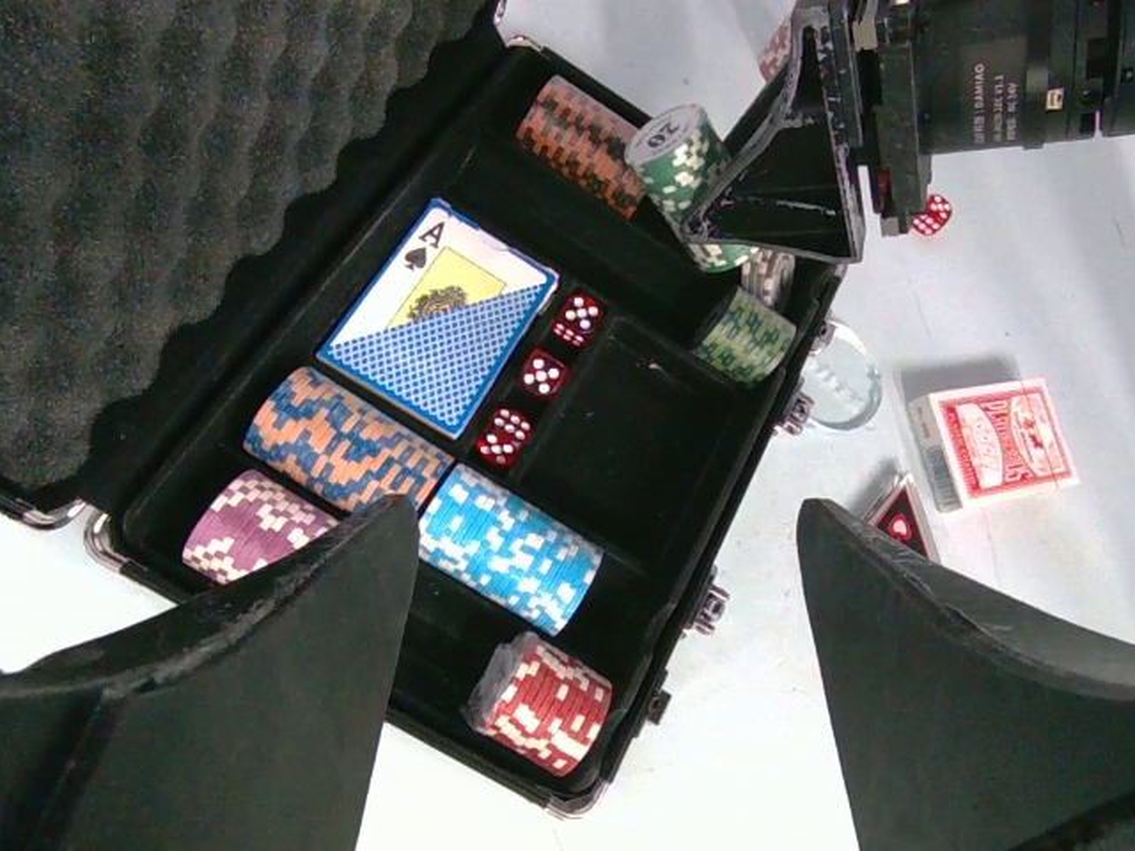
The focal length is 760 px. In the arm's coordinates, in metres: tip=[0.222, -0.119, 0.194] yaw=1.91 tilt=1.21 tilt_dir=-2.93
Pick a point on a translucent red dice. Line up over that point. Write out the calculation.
Translucent red dice: pixel (543, 376)
Spot straight below the gripper: (475, 593)
Error right in the picture ≈ 0.025 m
Error up in the picture ≈ 0.093 m
Picture right, in the arm's axes = (cos(yaw), sin(yaw)) = (cos(1.91), sin(1.91)) = (-0.333, 0.943)
Picture up, in the arm's axes = (-sin(yaw), cos(yaw)) = (-0.943, -0.333)
Move = error right * picture right + error up * picture up = 0.025 * (-0.333, 0.943) + 0.093 * (-0.943, -0.333) = (-0.096, -0.007) m
Target = tip + move = (0.222, -0.119) + (-0.096, -0.007) = (0.126, -0.126) m
Distance to move = sqrt((-0.096)^2 + (-0.007)^2) = 0.096 m
Lined up to begin with (within 0.02 m)? 0.096 >= 0.02, so no
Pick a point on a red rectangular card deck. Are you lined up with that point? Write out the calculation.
Red rectangular card deck: pixel (992, 442)
Spot straight below the gripper: (475, 593)
Error right in the picture ≈ 0.282 m
Error up in the picture ≈ 0.090 m
Picture right, in the arm's axes = (cos(yaw), sin(yaw)) = (cos(1.91), sin(1.91)) = (-0.333, 0.943)
Picture up, in the arm's axes = (-sin(yaw), cos(yaw)) = (-0.943, -0.333)
Move = error right * picture right + error up * picture up = 0.282 * (-0.333, 0.943) + 0.090 * (-0.943, -0.333) = (-0.179, 0.236) m
Target = tip + move = (0.222, -0.119) + (-0.179, 0.236) = (0.043, 0.117) m
Distance to move = sqrt((-0.179)^2 + 0.236^2) = 0.296 m
Lined up (within 0.02 m)? 0.296 >= 0.02, so no
